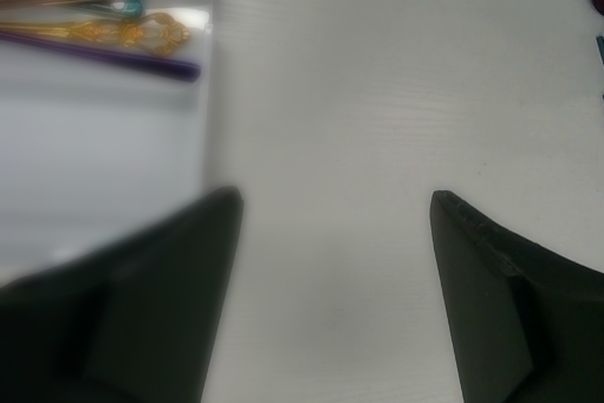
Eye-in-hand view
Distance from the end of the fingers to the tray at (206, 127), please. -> 16.1 cm.
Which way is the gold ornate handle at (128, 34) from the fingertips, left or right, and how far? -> 12.6 cm left.
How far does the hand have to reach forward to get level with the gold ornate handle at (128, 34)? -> 13.6 cm.
